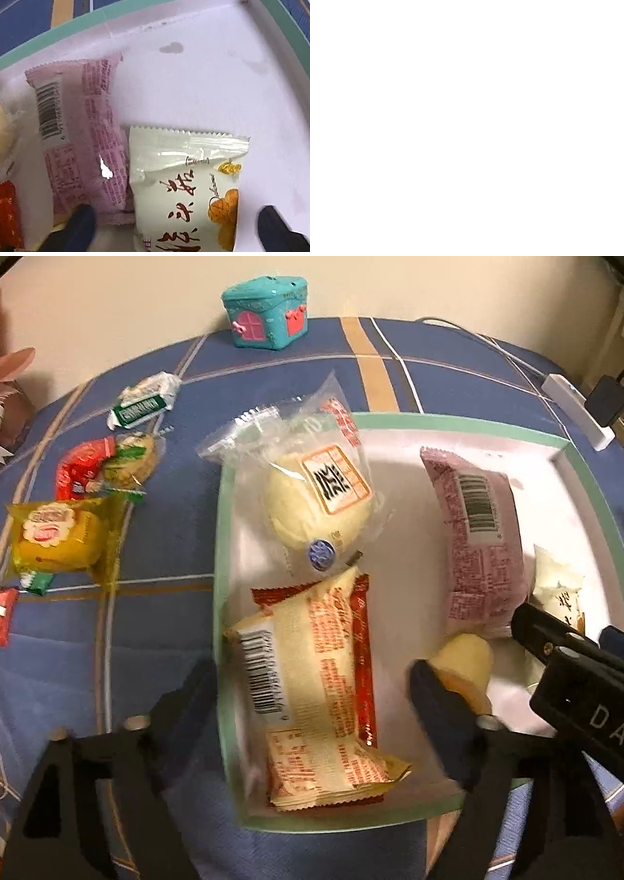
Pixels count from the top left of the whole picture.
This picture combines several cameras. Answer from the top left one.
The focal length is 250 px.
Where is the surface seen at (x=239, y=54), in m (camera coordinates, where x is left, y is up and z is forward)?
(-0.060, 0.052, 0.166)

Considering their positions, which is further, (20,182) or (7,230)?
(20,182)

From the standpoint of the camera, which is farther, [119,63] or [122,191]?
[119,63]

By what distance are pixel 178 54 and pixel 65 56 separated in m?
0.097

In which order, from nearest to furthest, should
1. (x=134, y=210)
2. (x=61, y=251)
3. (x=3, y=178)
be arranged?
1. (x=61, y=251)
2. (x=134, y=210)
3. (x=3, y=178)

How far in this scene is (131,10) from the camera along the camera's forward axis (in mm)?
178

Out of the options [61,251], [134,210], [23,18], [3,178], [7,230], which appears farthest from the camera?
[23,18]

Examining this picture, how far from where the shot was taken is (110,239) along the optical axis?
14.0 centimetres

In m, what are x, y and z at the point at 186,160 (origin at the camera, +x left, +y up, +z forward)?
(-0.016, -0.018, 0.125)

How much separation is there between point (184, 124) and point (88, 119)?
6.0cm

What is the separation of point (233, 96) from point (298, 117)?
45 millimetres

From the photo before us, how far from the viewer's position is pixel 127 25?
0.189m

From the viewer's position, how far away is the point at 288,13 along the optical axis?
5.40 inches

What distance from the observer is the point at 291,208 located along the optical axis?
0.406ft

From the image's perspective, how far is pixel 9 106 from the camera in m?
0.196

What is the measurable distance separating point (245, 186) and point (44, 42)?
0.186 meters

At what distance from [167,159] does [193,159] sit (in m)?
0.014

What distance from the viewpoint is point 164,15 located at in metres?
0.186

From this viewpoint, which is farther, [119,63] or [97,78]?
[119,63]

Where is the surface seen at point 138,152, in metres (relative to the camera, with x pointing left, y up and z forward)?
(0.009, -0.014, 0.126)

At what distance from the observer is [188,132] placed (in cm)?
13.0

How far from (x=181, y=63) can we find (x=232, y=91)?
4.2 centimetres

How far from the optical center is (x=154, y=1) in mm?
174
